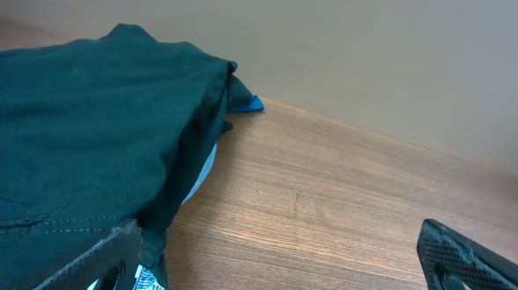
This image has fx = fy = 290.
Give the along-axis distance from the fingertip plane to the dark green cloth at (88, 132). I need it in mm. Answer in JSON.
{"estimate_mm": 127}
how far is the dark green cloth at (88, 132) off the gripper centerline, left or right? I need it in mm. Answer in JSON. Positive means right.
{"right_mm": -150}
